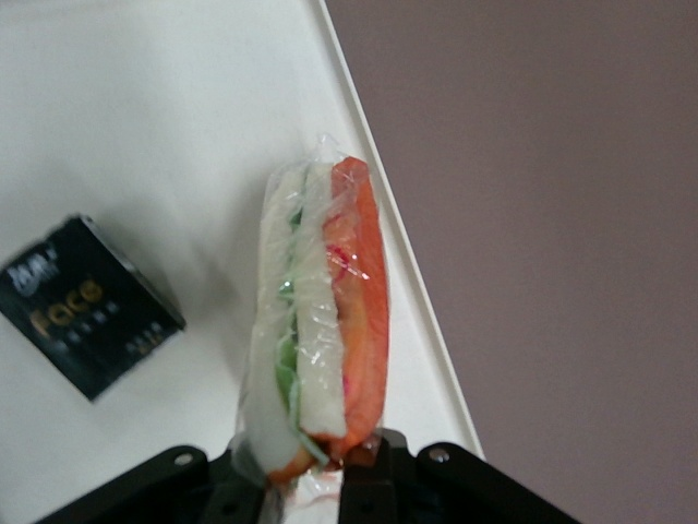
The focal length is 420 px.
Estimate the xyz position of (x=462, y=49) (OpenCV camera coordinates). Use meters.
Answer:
(0.074, -0.144, 0.282)

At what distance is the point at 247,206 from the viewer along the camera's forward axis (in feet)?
0.794

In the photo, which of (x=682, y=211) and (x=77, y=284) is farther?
(x=682, y=211)

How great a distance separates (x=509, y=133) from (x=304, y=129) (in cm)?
14.4

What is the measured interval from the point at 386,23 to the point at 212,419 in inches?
10.38

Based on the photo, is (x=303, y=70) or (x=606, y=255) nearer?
(x=303, y=70)

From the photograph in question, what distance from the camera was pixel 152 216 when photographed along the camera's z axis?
229 millimetres

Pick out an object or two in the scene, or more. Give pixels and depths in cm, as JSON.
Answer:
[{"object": "small black box", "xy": [91, 307], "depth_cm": 19.3}, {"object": "tray", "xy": [165, 121], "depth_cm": 23.0}, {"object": "sandwich", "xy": [322, 329], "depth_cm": 11.2}]

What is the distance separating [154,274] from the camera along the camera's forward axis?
0.229 m

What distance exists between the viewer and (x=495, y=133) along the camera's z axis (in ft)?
0.947

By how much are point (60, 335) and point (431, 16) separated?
0.282 m

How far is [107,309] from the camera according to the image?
0.195m

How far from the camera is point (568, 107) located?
12.03 inches

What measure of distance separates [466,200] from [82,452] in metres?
0.268

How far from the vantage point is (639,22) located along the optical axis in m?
0.324

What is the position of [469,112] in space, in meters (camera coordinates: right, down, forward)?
(0.078, -0.101, 0.283)

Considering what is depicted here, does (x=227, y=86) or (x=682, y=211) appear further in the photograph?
(x=682, y=211)

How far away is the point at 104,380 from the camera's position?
0.197 metres
